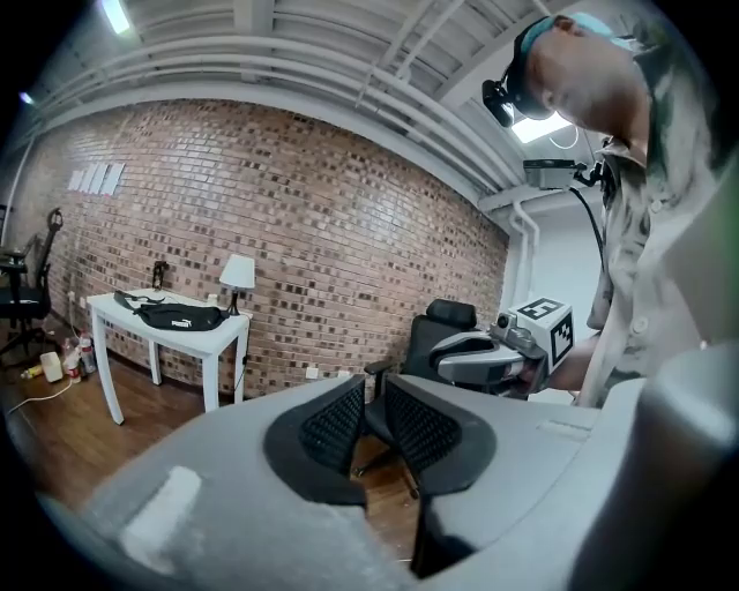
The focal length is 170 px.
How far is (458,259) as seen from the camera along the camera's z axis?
1.698 meters

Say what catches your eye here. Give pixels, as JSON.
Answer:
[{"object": "bag", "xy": [179, 315]}]

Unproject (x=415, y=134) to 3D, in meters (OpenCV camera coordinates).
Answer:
(0.396, -1.428, 1.223)

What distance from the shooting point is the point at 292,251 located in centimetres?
111.7

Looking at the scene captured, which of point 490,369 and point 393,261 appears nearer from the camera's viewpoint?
point 490,369

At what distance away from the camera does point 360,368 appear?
1386mm

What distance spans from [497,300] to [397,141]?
223.2cm

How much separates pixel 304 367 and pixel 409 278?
1.117 m

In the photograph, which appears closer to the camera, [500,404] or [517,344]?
[500,404]

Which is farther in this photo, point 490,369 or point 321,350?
point 321,350

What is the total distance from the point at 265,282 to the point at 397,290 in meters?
1.015

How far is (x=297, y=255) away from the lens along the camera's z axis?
1.131m

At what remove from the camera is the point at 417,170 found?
1.426 meters

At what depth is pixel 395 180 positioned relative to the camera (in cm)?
135.0

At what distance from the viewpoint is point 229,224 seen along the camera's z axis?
3.058 ft

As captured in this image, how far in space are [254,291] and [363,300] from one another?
78.3 centimetres

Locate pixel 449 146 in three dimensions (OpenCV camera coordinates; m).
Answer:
(0.736, -1.377, 1.262)

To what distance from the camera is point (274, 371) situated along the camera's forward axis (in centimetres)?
112.5
